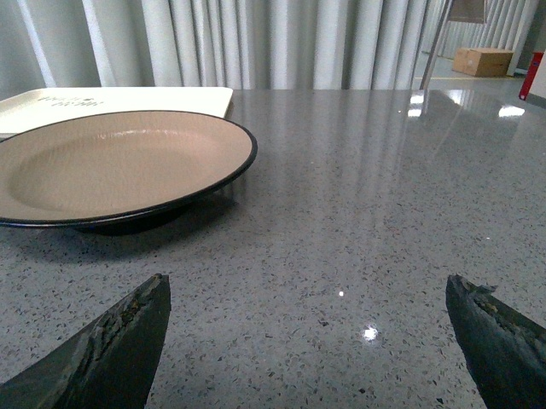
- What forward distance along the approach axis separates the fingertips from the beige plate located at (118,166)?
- approximately 22cm
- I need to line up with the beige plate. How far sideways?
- left: 16cm
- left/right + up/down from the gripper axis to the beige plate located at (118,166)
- left: 16cm and down: 6cm
